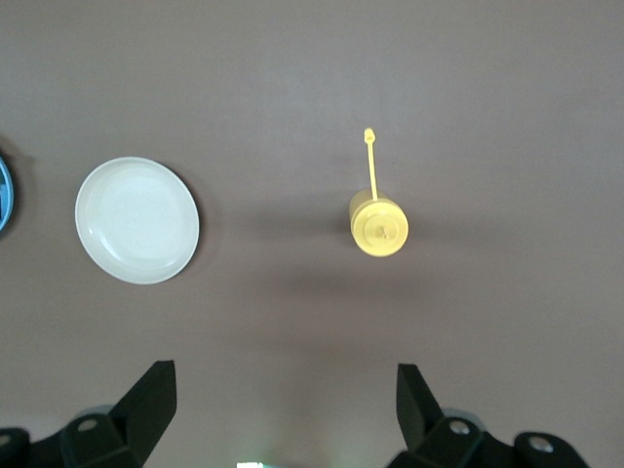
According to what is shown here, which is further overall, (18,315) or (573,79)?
(18,315)

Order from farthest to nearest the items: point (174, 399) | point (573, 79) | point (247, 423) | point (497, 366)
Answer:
1. point (247, 423)
2. point (497, 366)
3. point (573, 79)
4. point (174, 399)

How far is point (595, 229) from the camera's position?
22.20 inches

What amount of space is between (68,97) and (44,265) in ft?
0.93

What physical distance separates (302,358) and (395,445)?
0.23 metres

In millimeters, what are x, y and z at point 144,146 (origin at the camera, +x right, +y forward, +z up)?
(-263, 581, 138)

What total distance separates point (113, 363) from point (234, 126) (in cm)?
46.6

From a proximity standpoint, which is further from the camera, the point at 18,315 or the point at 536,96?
the point at 18,315

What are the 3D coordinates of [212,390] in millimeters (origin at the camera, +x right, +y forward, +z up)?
(-180, 661, -273)

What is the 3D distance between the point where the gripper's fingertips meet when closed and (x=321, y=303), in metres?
0.46

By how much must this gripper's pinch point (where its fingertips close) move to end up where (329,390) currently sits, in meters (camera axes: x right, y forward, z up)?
(0.036, 0.483, -0.207)

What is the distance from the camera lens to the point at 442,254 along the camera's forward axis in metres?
0.59

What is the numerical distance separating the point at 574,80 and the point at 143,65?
0.62 m

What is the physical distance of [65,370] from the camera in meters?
0.67

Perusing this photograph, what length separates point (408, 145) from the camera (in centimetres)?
55.6

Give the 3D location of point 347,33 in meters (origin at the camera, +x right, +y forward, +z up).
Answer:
(0.047, 0.530, 0.286)

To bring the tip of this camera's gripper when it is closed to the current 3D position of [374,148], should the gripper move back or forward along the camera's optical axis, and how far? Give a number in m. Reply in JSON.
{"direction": "forward", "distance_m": 0.396}

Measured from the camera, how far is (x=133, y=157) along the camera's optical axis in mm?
577

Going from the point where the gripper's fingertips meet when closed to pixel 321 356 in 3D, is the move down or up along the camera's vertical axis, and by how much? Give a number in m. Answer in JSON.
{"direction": "down", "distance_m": 0.144}

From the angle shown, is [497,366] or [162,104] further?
[497,366]

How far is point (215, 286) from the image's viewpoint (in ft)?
2.03

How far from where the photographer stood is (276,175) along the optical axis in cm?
57.7

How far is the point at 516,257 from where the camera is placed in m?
0.58

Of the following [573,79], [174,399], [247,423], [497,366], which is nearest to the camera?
[174,399]

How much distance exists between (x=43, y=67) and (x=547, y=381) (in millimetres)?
941

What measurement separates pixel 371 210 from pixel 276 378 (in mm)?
382

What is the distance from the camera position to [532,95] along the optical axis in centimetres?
53.1
